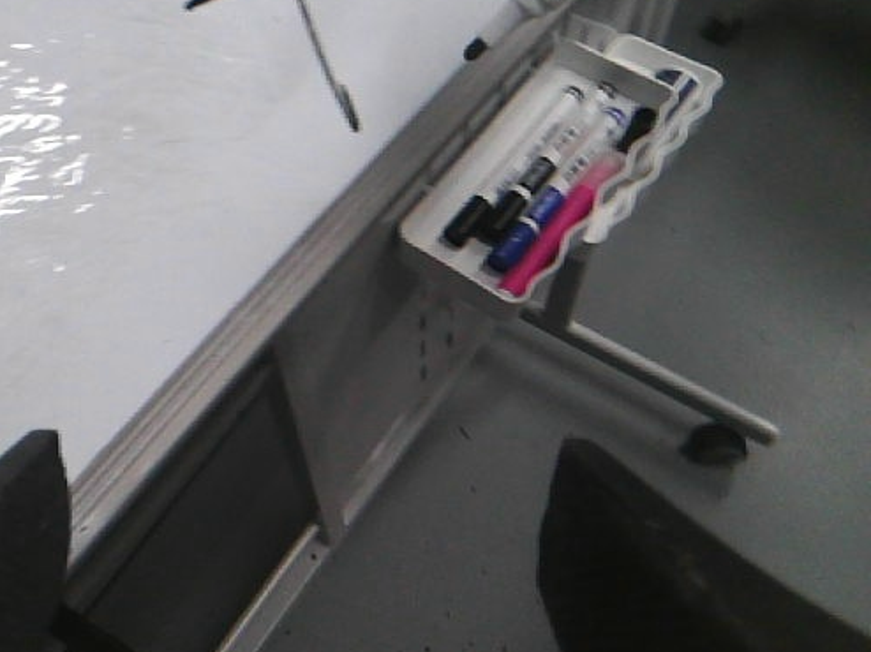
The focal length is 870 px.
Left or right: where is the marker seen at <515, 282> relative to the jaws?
right
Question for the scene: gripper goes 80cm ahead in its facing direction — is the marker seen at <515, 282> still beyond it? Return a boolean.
False
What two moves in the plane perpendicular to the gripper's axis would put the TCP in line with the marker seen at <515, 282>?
Right 12.1cm, down 11.5cm
